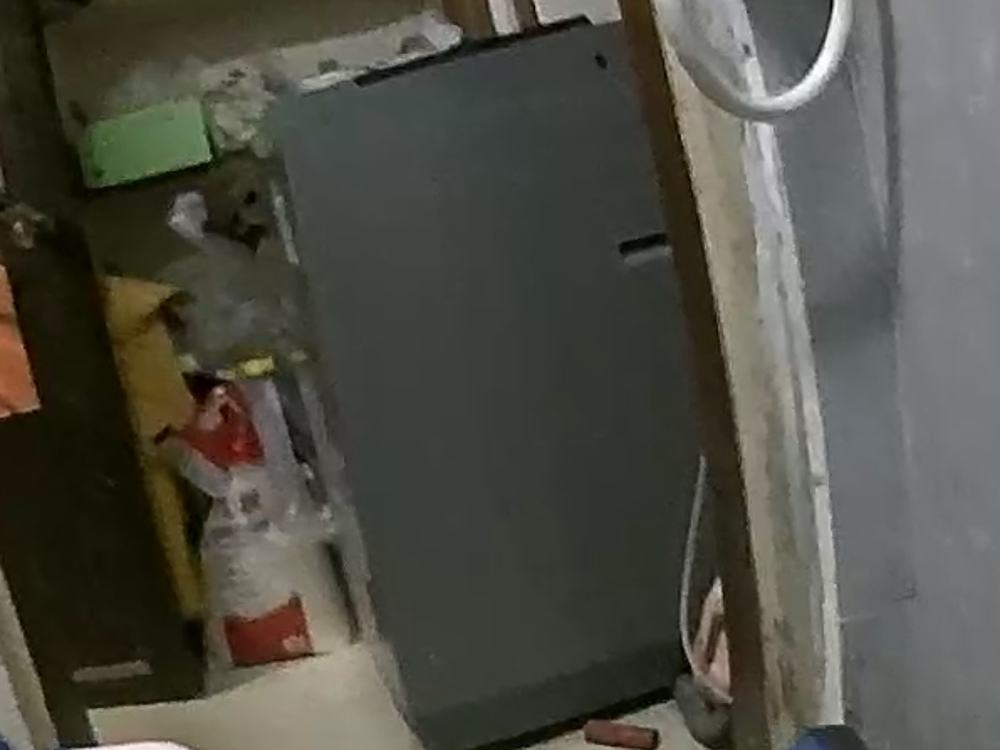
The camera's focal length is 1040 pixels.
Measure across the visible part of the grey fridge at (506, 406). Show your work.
Real span ≈ 84.8 cm
Opposite edges: (444, 52), (563, 725)
Apparent span = √((563 − 444)² + (725 − 52)²) = 683 px
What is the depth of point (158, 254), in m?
1.787
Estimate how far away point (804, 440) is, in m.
0.845
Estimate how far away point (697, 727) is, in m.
1.221
